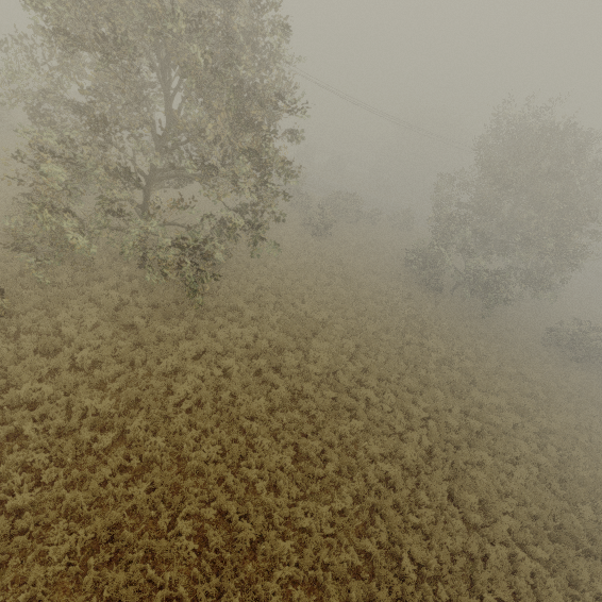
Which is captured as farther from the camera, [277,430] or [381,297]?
[381,297]

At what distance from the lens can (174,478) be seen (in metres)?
9.77

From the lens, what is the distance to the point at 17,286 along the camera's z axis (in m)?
13.4

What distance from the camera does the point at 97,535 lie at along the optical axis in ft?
25.9

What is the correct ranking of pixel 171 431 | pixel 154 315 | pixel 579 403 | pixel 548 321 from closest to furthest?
pixel 171 431, pixel 154 315, pixel 579 403, pixel 548 321

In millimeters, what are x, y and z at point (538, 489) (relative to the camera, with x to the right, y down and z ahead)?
(9908, 7854, 14216)

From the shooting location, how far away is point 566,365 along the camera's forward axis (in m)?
26.6

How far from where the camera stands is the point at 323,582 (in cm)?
905

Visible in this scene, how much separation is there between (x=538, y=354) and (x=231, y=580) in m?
27.2

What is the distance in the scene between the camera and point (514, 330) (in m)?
28.6

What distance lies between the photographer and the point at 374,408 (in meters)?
15.0

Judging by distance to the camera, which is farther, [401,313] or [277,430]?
[401,313]

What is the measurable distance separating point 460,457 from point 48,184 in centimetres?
1803

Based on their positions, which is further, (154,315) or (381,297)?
(381,297)

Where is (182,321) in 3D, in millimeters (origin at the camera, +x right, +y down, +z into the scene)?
(-5103, 876, 14663)

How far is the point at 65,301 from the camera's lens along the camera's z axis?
1341 centimetres

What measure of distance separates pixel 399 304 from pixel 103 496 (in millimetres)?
20077

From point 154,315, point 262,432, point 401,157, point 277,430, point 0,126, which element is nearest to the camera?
point 262,432
